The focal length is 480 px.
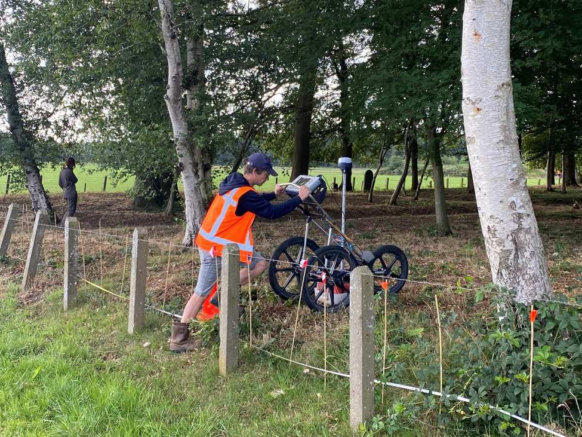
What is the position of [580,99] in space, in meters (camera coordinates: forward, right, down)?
(13.00, 7.80, -3.20)

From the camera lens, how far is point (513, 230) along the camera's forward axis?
3460 mm

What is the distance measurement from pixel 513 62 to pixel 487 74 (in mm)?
6207

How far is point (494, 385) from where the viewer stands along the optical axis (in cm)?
288

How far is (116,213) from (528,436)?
49.8 feet

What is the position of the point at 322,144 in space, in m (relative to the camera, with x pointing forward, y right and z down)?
(23.15, 1.52, -3.55)

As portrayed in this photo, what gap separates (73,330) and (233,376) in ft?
7.11

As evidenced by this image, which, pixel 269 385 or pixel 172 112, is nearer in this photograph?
pixel 269 385

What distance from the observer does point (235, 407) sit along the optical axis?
135 inches

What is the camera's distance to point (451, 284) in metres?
5.83

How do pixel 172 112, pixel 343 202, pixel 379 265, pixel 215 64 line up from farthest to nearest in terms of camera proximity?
pixel 215 64 → pixel 172 112 → pixel 379 265 → pixel 343 202

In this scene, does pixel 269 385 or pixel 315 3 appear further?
pixel 315 3

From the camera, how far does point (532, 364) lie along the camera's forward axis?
2830mm

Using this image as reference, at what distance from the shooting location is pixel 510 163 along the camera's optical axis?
11.3ft

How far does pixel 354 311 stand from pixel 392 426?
0.71 meters

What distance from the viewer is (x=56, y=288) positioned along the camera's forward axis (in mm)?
6486

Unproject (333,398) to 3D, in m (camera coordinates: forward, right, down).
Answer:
(3.45, 0.31, 1.28)

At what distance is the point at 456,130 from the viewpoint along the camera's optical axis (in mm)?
8975

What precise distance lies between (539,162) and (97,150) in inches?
1405

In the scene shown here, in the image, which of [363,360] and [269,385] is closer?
[363,360]

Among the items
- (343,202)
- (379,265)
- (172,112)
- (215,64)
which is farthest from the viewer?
(215,64)

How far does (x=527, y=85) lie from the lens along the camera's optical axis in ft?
31.1

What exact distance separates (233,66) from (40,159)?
21.4 ft
